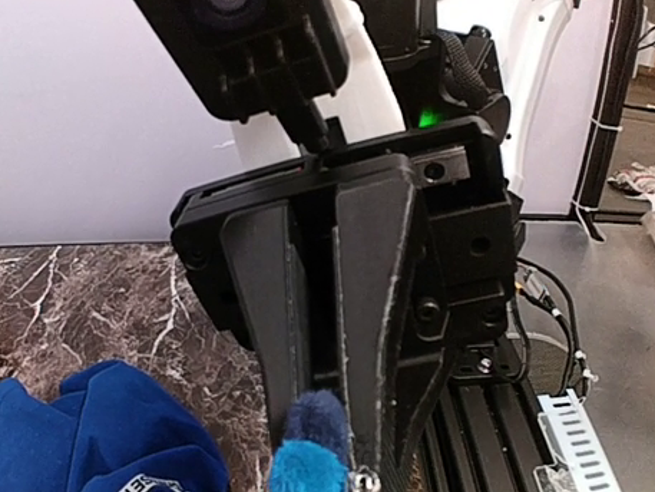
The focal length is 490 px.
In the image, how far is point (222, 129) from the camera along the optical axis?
0.591 m

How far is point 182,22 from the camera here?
0.091 m

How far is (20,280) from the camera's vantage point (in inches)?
20.56

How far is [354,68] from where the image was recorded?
13.2cm

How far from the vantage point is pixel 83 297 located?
498 mm

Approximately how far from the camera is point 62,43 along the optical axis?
0.520 metres

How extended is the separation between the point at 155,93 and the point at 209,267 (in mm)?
493

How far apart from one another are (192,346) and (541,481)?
1.063 ft

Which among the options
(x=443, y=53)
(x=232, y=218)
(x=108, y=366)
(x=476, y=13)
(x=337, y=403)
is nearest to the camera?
(x=337, y=403)

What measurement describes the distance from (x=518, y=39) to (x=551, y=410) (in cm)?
30.0

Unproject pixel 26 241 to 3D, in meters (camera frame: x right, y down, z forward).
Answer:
(-0.460, -0.013, 0.658)

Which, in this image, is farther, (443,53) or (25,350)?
(25,350)

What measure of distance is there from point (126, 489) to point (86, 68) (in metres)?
0.504

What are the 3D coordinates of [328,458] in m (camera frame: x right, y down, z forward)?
(0.000, 0.035, 0.077)

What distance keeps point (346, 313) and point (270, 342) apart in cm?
1.8

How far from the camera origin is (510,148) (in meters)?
0.360

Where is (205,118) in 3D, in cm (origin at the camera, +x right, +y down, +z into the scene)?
(-14.9, -15.8, 58.2)

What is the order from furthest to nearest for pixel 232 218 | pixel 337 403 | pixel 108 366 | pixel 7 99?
1. pixel 7 99
2. pixel 108 366
3. pixel 232 218
4. pixel 337 403

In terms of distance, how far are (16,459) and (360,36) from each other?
34.6 centimetres

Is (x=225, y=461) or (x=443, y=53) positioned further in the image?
(x=225, y=461)

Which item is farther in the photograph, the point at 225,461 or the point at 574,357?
the point at 574,357

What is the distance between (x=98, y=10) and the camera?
0.504m

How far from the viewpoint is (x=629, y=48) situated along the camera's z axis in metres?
0.518
